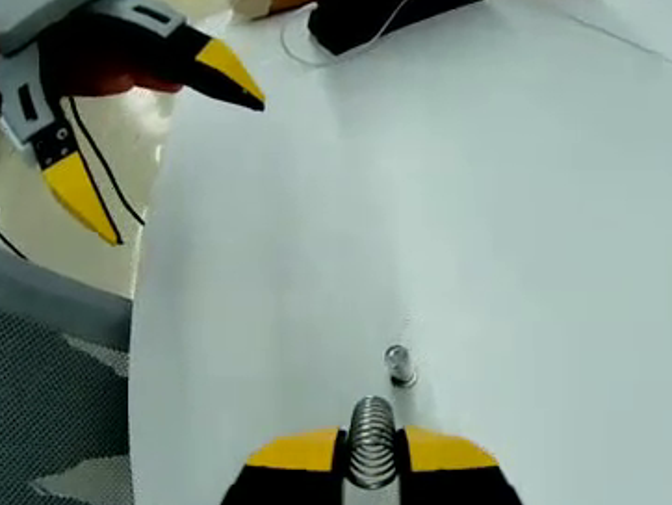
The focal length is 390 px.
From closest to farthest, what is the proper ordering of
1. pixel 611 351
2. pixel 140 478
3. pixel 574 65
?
pixel 611 351 → pixel 140 478 → pixel 574 65

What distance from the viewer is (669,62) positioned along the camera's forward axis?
0.309 meters

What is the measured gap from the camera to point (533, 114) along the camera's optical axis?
11.87 inches

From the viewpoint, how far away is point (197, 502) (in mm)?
209

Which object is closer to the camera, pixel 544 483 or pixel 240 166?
pixel 544 483

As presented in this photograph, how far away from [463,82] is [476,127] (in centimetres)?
6.3

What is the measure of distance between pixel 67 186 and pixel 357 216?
198mm

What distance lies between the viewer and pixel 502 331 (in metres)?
0.226

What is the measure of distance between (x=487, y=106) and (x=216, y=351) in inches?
11.84

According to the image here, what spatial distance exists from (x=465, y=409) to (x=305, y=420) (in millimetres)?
97

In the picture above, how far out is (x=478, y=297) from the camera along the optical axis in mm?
239

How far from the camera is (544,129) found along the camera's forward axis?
29.1 cm

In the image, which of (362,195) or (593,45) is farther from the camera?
(593,45)

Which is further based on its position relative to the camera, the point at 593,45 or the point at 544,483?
the point at 593,45

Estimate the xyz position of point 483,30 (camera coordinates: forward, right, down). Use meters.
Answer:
(0.373, 0.164, -0.256)

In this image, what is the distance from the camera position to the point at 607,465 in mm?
169

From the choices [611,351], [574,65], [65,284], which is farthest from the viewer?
[574,65]

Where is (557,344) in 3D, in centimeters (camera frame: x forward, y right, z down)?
(21.3, 13.8, 5.9)

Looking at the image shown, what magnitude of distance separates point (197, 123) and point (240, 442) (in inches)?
12.20

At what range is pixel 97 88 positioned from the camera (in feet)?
0.626

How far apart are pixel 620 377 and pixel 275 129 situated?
34.5 centimetres

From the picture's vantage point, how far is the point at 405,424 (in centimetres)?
21.2

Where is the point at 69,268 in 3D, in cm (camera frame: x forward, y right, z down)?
(138.2, -113.6, 7.0)
